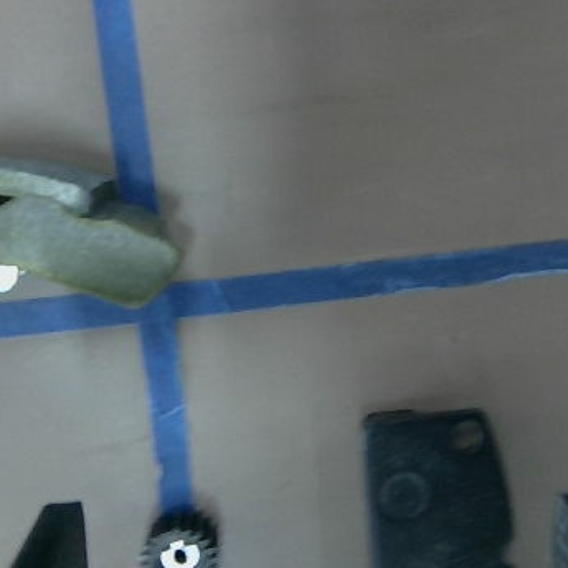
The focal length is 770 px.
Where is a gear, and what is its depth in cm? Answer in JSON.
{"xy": [180, 552], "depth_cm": 21.7}
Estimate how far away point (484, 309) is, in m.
0.21
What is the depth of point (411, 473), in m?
0.21
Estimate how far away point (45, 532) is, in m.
0.13
